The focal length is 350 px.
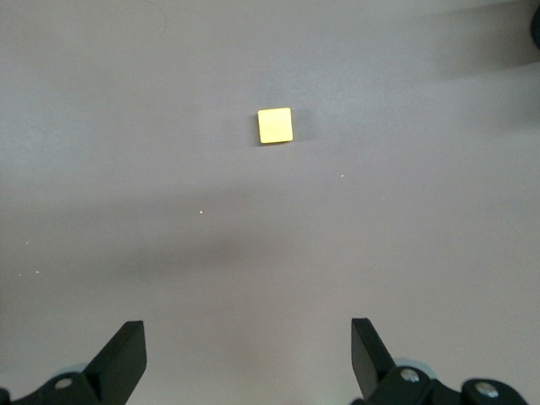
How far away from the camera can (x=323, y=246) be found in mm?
604

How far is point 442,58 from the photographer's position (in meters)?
0.548

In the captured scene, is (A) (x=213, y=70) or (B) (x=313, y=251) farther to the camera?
(B) (x=313, y=251)

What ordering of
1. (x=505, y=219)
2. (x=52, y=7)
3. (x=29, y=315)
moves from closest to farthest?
(x=52, y=7), (x=505, y=219), (x=29, y=315)

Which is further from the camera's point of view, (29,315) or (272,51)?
(29,315)

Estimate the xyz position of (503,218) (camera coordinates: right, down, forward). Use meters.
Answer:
(0.399, 0.027, 0.592)

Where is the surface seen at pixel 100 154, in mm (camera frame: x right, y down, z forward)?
(-281, -81, 580)

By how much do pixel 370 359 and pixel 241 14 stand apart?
0.552 meters

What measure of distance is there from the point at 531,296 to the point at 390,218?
296mm

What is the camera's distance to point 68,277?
618 millimetres

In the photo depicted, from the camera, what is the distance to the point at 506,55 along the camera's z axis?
54.5 cm

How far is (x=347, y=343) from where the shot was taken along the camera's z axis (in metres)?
0.635

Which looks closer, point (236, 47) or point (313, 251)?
point (236, 47)

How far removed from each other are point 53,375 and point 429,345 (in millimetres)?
695

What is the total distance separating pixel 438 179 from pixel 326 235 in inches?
8.19

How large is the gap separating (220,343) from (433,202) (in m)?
0.452

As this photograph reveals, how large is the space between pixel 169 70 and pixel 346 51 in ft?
0.931

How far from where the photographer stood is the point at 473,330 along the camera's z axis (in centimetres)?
62.8

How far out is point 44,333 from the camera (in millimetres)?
637

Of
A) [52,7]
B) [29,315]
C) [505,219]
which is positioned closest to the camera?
[52,7]

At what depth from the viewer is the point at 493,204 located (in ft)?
1.929

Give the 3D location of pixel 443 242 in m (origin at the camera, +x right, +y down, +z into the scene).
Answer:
(0.300, 0.070, 0.601)

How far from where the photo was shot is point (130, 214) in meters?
0.597
